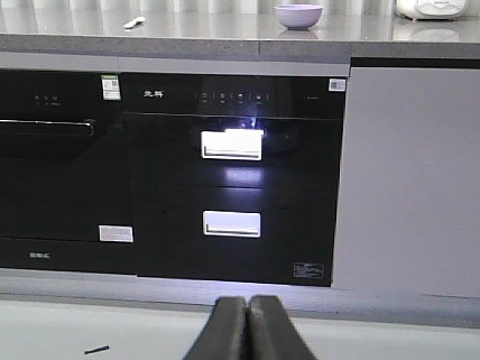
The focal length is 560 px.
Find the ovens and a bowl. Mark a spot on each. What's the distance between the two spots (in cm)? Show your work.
Ovens: at (14, 171), depth ≈ 159.2 cm
Bowl: at (300, 16), depth ≈ 148.2 cm
Gap in the image plane ≈ 89.8 cm
Depth gap = 159.2 - 148.2 = 11.0 cm
Total distance = sqrt(gap in the image plane^2 + depth gap^2) = sqrt(89.8^2 + 11.0^2) = 90.5 cm
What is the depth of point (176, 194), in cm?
157.6
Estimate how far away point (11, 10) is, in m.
1.928
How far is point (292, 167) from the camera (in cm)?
150.7
